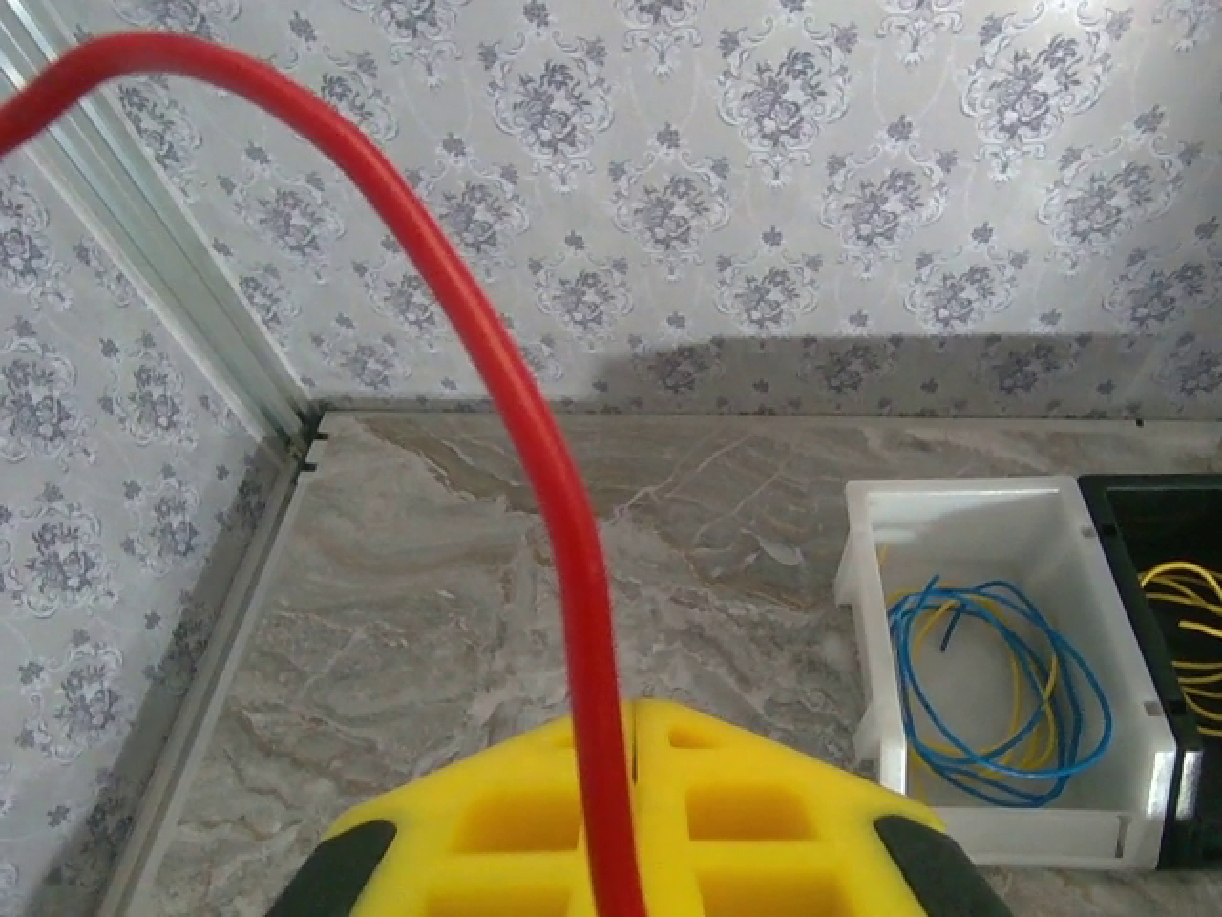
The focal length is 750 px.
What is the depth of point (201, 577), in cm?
52.6
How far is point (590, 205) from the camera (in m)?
0.428
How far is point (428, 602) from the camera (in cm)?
48.0
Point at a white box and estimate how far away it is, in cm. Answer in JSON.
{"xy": [1020, 530], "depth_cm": 41.7}
